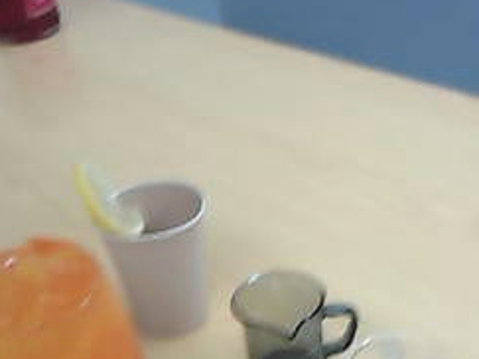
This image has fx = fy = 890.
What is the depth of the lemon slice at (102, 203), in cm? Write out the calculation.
Physical span ≈ 5.6 cm
Opposite edges: (76, 177), (137, 236)
Span in the image = √((137 − 76)² + (236 − 177)²) = 85 px
Depth = focal length × physical span ÷ span in the image = 890 × 5.6 ÷ 85 = 58.6 cm
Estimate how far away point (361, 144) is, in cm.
83.7
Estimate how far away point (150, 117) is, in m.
0.931
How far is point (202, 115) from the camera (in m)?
0.923
